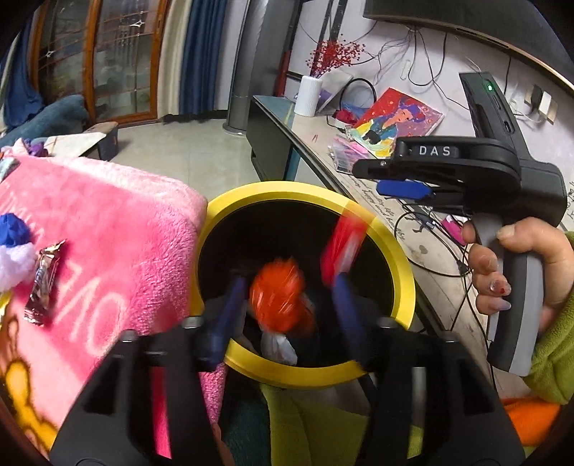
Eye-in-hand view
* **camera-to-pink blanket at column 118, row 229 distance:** 14.3cm
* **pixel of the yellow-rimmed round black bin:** column 394, row 247
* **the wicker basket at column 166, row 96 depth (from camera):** Not in this picture
